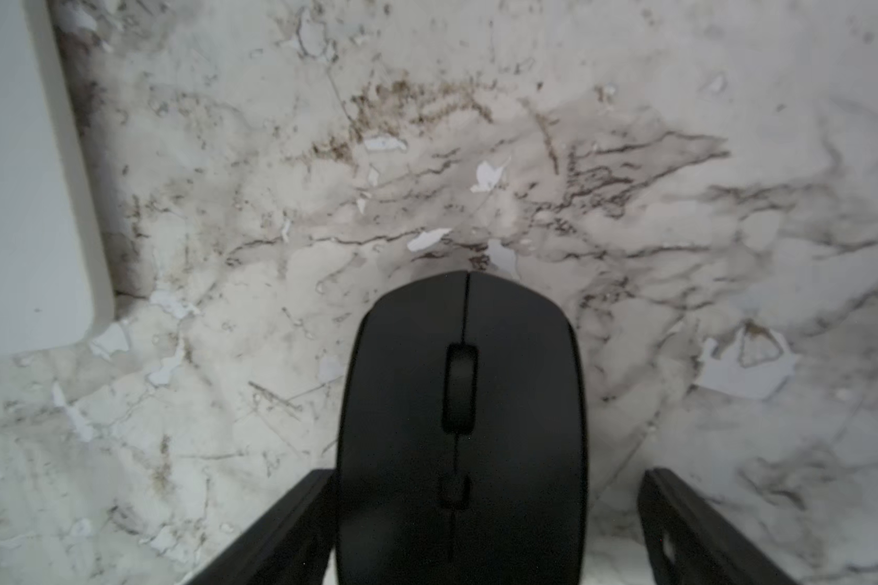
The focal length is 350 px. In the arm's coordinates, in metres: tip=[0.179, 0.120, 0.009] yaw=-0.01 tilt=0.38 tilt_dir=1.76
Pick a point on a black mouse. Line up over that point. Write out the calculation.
Black mouse: pixel (458, 417)
Spot straight below the gripper: (498, 496)
Error right in the image ≈ -0.008 m
Error up in the image ≈ 0.027 m
Image right, in the arm's axes = (cos(yaw), sin(yaw)) = (cos(-0.01), sin(-0.01)) = (1.000, -0.010)
Image up, in the arm's axes = (-sin(yaw), cos(yaw)) = (0.010, 1.000)
Move = error right × image right + error up × image up = -0.008 × (1.000, -0.010) + 0.027 × (0.010, 1.000) = (-0.008, 0.027) m
New position = tip + move = (0.179, 0.120) + (-0.008, 0.027) = (0.171, 0.147) m
Distance to move = √((-0.008)² + 0.027²) = 0.028 m
Already lined up (within 0.02 m)? 0.028 ≥ 0.02, so no
